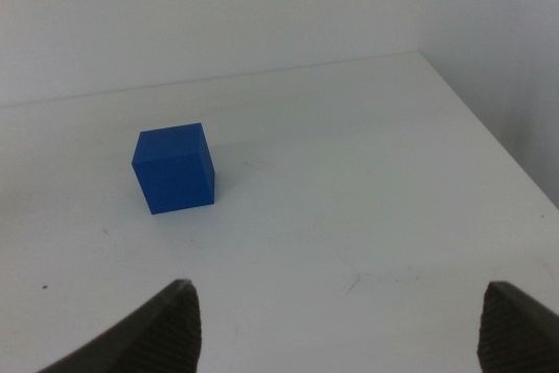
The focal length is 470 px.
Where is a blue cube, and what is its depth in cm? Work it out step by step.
Pixel: (172, 167)
Edges: (166, 127), (180, 210)
Apparent span = sqrt((180 - 166)**2 + (210 - 127)**2) = 84 px
Physical span ~ 7.1 cm
Distance from the camera = focal length * physical span / apparent span = 470 * 7.1 / 84 = 39.7 cm
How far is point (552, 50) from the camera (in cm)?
55.7
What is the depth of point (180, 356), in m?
0.103
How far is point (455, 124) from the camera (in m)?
0.463
